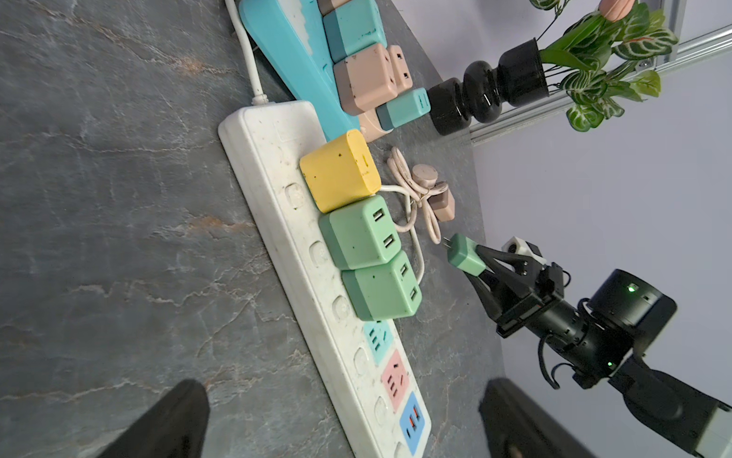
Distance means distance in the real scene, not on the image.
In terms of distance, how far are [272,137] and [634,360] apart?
1.398 ft

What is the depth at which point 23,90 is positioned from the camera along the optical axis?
0.124 metres

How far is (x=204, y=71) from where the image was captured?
0.203 m

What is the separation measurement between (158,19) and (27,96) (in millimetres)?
90

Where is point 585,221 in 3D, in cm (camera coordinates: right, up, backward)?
(45.4, 1.7, -70.5)

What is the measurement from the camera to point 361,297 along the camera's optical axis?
0.235 m

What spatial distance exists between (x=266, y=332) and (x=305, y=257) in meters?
0.054

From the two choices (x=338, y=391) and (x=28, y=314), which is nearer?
(x=28, y=314)

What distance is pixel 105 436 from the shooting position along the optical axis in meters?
0.131

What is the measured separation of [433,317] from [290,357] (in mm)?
253

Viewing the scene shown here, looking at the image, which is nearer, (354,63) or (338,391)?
(338,391)

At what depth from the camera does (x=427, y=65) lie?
634 millimetres

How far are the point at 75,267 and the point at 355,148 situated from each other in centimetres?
15.8

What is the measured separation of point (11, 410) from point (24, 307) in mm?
35

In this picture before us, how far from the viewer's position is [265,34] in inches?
8.59

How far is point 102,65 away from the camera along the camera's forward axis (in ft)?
0.497

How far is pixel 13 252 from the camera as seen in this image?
0.378 ft

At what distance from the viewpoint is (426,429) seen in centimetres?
30.5

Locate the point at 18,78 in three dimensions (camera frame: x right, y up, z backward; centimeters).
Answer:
(-15.3, 6.2, -12.3)

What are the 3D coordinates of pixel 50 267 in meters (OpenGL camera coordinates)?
(-0.135, -0.015, -0.124)

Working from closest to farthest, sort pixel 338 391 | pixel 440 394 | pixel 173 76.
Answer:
pixel 173 76, pixel 338 391, pixel 440 394

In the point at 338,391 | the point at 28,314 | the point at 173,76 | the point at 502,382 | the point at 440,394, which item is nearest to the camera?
the point at 502,382

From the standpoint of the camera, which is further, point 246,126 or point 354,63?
point 354,63
